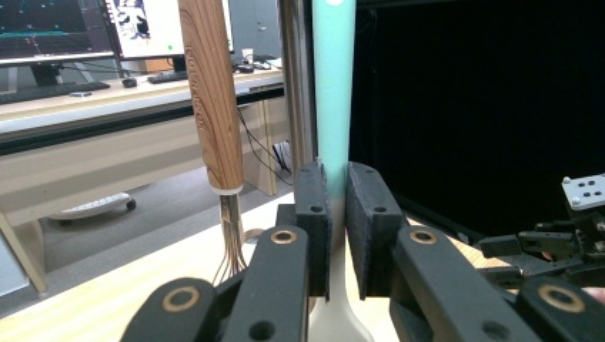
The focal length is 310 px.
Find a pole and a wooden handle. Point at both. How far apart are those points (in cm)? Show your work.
Pole: pixel (297, 79), depth ~ 18.1 cm
Wooden handle: pixel (210, 91), depth ~ 13.2 cm
Difference in the image plane ~ 4.1 cm
Depth difference = 18.1 - 13.2 = 4.9 cm
Straight-line distance = sqrt(difference in the image plane**2 + depth difference**2) = sqrt(4.1**2 + 4.9**2) = 6.4 cm
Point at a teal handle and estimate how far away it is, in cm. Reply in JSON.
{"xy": [333, 86], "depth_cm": 9.4}
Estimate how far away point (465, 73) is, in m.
1.07
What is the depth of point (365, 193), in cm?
8.6
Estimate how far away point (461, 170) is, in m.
1.18
